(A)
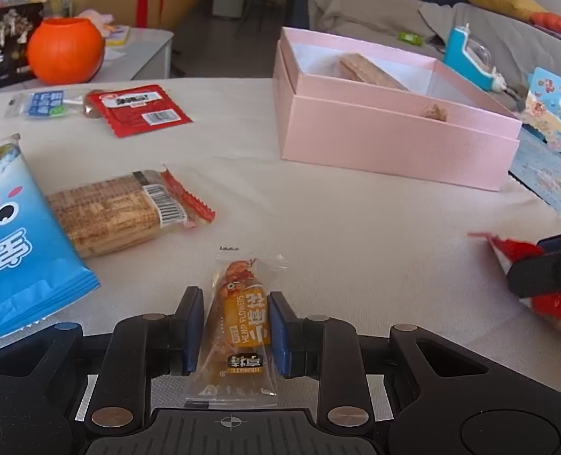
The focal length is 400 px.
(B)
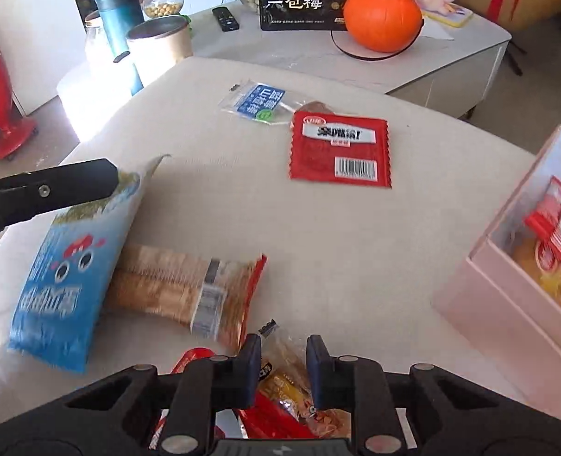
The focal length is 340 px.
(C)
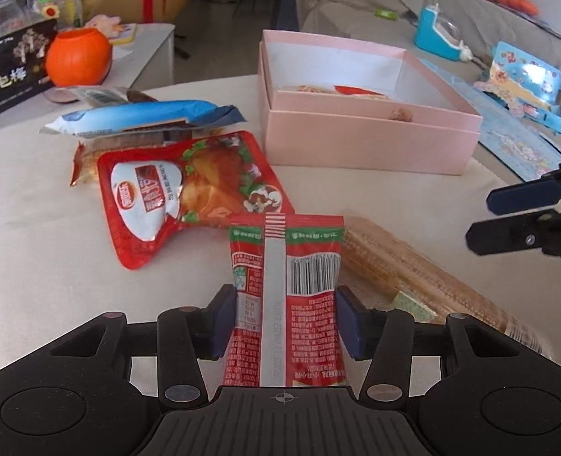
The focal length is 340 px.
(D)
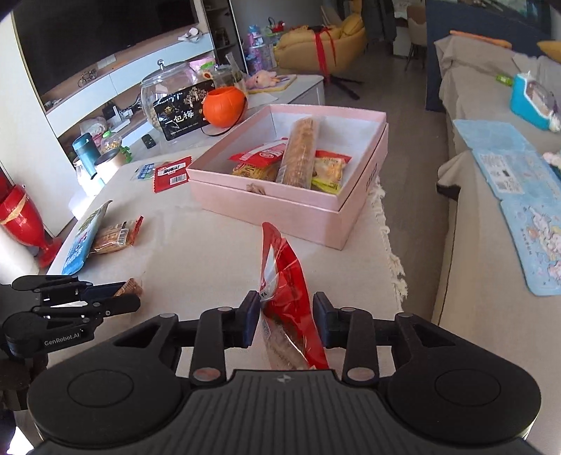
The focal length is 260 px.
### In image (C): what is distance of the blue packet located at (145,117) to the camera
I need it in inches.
8

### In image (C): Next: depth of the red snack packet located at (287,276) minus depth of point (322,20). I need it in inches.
-48

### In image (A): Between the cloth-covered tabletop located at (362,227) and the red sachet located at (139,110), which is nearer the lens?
cloth-covered tabletop

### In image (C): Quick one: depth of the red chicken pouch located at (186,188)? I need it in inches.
8

